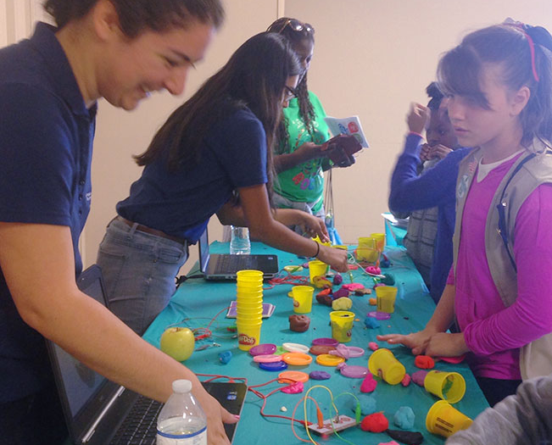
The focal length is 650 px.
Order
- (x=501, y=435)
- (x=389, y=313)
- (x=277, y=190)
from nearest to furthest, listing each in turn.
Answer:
1. (x=501, y=435)
2. (x=389, y=313)
3. (x=277, y=190)

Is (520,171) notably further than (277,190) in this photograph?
No

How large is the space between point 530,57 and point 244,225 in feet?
5.05

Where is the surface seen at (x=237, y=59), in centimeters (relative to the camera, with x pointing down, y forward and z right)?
(-54, 219, -13)

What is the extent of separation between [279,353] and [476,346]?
0.49 meters

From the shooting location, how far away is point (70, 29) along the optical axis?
1.10m

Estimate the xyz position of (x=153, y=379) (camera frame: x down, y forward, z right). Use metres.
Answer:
(0.24, 1.01, -0.19)

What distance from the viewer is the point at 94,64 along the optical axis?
1.10m

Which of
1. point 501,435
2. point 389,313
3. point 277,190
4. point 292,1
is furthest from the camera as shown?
point 292,1

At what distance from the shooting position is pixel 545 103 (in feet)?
5.16

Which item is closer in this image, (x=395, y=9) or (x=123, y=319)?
(x=123, y=319)

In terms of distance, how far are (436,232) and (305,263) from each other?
1.75 ft

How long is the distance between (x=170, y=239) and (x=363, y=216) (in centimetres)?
361

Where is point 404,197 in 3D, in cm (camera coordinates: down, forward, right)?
(-8, 227, 44)

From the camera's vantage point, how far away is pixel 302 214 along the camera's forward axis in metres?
2.77

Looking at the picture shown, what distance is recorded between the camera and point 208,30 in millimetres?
1136

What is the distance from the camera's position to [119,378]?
101 cm

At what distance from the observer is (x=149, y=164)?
2150 millimetres

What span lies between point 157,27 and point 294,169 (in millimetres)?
2057

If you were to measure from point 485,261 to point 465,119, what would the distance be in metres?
0.35

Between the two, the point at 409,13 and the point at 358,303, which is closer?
the point at 358,303

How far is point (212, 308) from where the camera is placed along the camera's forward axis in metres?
2.07

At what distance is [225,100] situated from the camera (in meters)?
2.09
